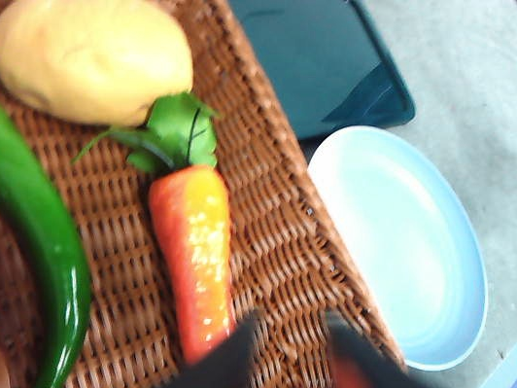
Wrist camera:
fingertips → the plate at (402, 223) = 27.3 cm
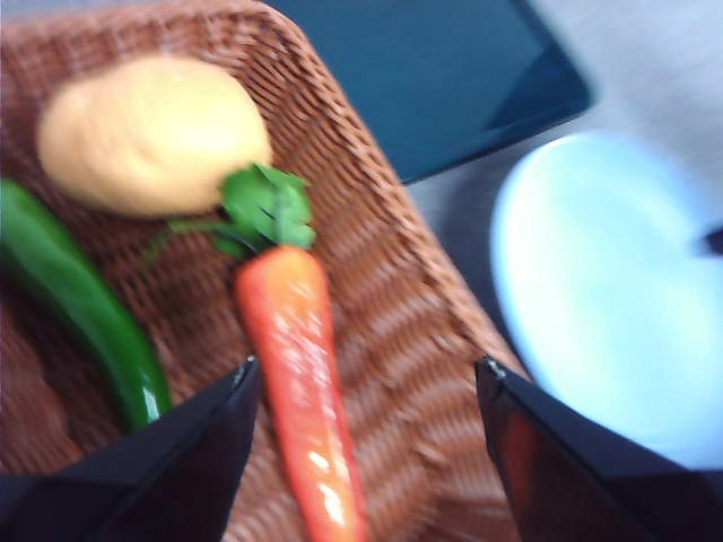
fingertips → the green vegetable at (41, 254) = 14.7 cm
